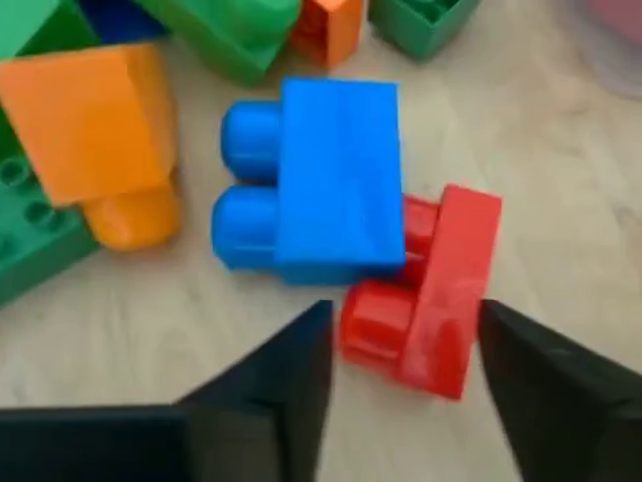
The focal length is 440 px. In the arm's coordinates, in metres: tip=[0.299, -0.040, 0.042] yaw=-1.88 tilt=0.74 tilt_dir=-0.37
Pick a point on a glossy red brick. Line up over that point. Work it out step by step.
Glossy red brick: pixel (423, 311)
Where the gripper would land: (398, 327)
Gap right in the picture ≈ 0.007 m
Gap up in the picture ≈ 0.004 m
Picture right, in the arm's axes = (cos(yaw), sin(yaw)) = (cos(-1.88), sin(-1.88)) = (-0.304, -0.953)
Picture up, in the arm's axes = (-sin(yaw), cos(yaw)) = (0.953, -0.304)
Move = gap right · picture right + gap up · picture up = 0.007 · (-0.304, -0.953) + 0.004 · (0.953, -0.304) = (0.002, -0.008) m
Target = tip + move = (0.299, -0.040) + (0.002, -0.008) = (0.301, -0.048) m
Distance to move = √(0.002² + (-0.008)²) = 0.008 m
Lined up before moving (within 0.02 m)? 0.008 < 0.02, so yes
